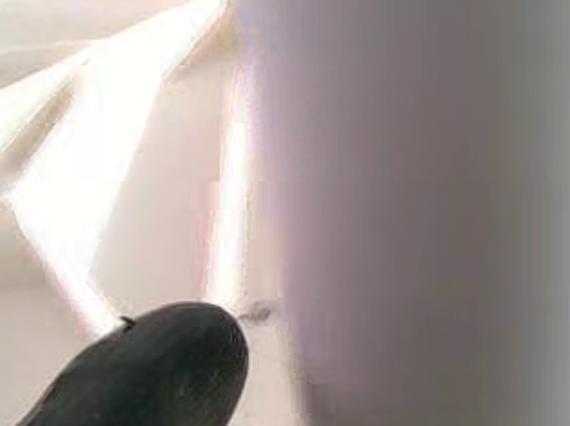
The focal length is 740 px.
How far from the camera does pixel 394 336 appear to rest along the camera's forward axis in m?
0.061

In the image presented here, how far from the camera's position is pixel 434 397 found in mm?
63

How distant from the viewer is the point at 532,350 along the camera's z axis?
61mm

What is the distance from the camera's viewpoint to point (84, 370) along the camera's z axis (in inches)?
3.15

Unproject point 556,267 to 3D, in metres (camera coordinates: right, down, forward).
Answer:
(0.022, 0.004, 0.057)

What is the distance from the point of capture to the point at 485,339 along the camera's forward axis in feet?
0.196

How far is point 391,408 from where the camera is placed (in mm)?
65

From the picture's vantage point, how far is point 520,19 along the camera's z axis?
47mm

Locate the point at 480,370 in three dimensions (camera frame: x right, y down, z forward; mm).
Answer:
(17, 14, 61)

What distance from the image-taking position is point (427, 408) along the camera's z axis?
0.064 meters

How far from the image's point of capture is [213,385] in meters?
0.091

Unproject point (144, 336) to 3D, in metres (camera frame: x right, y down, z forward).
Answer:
(-0.016, 0.014, 0.086)
